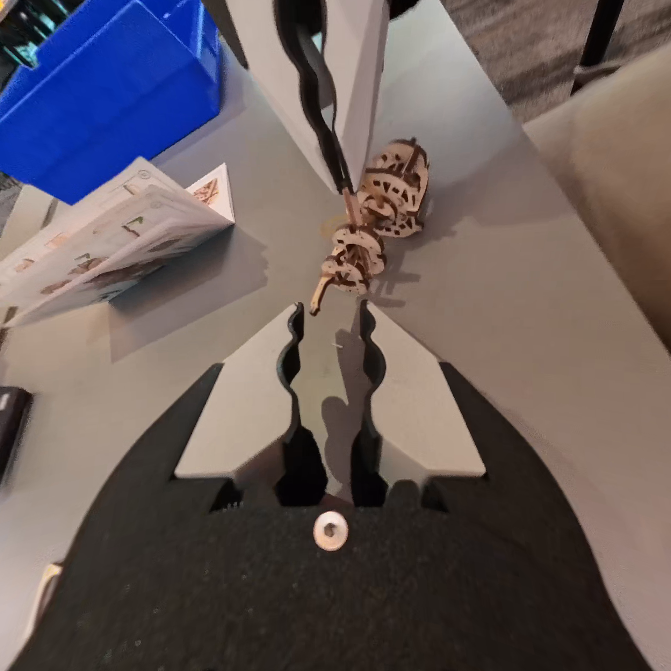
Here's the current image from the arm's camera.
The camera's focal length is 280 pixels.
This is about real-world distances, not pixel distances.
**Distance of the spot at pixel <309, 140> relative to the spot at pixel <194, 457>?**
About 0.136 m

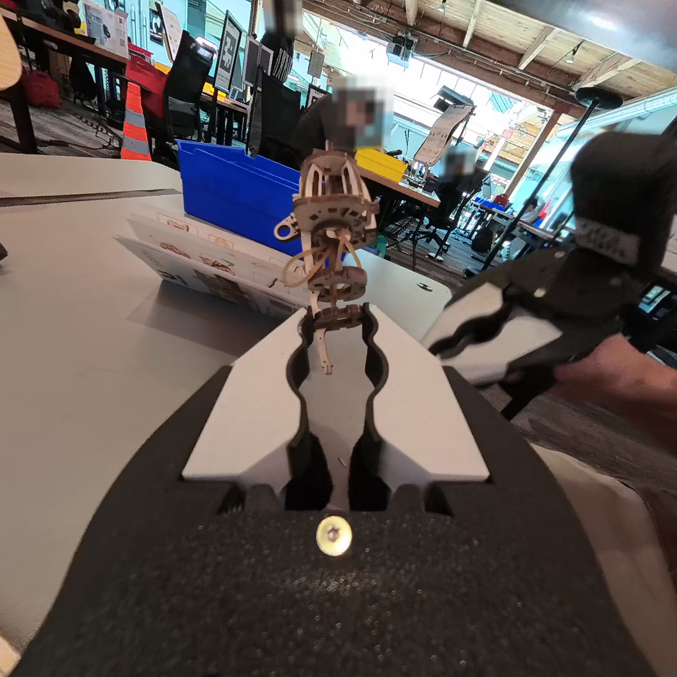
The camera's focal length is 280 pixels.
**Distance of the tall pale laser-cut wooden model @ <335, 223> relative to the spot at pixel <626, 562>?**
About 0.377 m

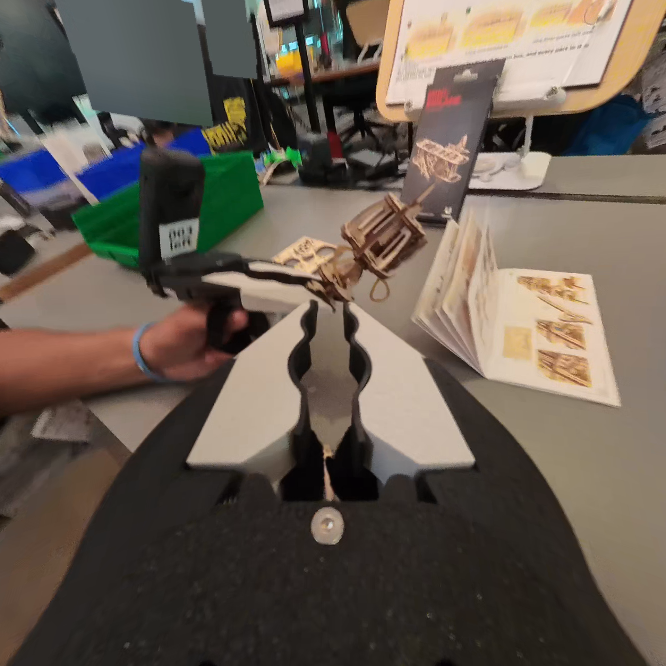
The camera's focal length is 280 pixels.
**Distance of the parts sheet @ <306, 252> relative to the spot at pixel <527, 96>?**
About 0.356 m

